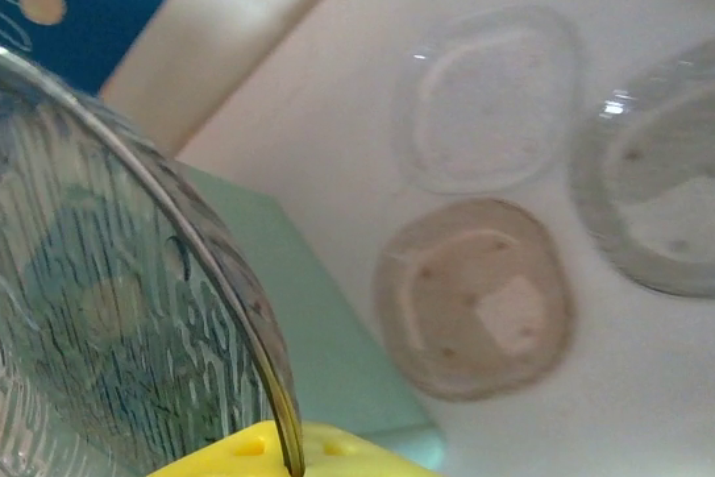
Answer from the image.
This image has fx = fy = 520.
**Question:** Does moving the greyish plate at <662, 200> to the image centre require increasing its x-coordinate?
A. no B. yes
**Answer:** A

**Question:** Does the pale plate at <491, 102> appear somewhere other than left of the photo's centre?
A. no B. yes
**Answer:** B

